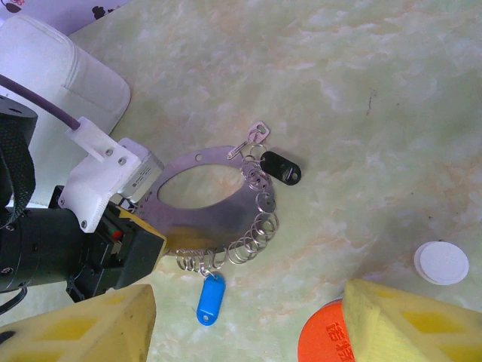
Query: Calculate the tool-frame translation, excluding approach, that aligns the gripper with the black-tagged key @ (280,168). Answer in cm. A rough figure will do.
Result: 3 cm right, then 4 cm down.
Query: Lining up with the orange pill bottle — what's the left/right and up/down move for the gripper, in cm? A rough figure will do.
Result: 4 cm right, then 6 cm down.
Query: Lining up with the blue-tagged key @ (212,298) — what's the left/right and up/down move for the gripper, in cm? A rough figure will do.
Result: 3 cm left, then 15 cm down.
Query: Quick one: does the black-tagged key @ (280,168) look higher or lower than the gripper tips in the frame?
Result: Higher.
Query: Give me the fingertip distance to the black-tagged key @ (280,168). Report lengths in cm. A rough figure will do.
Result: ~21 cm.
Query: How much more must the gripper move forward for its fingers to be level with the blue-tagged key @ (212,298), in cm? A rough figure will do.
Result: ~14 cm.
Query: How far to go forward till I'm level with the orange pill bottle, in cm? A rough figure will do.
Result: ~3 cm.
